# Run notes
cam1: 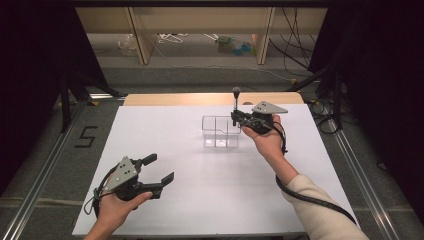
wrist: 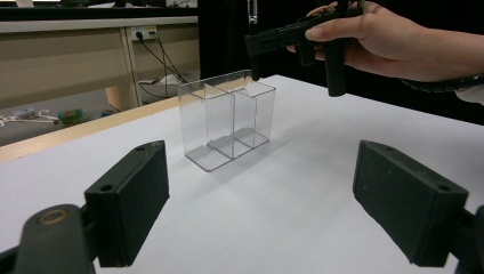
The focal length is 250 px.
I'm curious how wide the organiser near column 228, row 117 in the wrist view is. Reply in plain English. 134mm or so.
